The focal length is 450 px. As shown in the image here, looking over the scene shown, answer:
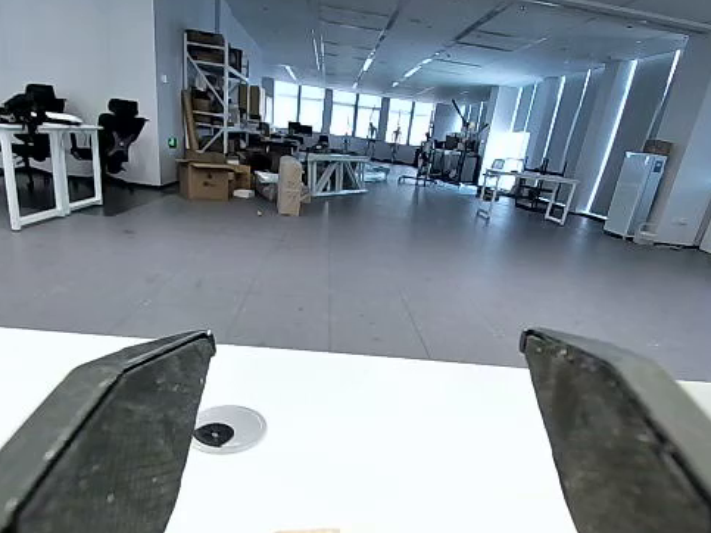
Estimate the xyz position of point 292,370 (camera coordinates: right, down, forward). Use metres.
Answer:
(-0.060, 0.098, 0.414)

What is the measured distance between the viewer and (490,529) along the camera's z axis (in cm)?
25.8

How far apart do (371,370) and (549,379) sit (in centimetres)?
35.8

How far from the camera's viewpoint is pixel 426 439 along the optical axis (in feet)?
1.102

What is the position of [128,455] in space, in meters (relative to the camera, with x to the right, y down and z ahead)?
(-0.034, 0.029, 0.066)

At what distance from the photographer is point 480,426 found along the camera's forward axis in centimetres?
36.0

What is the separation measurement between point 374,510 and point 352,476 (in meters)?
0.031

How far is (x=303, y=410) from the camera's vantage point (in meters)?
0.357

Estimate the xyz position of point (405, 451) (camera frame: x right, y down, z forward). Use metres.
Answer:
(0.038, 0.139, 0.322)

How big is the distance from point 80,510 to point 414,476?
0.911 feet

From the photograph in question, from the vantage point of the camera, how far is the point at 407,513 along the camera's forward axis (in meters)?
0.265

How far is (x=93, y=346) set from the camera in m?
0.416

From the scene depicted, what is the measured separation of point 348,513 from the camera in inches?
10.25

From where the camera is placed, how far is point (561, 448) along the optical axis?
0.076m

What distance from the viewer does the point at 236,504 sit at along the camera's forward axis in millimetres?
259
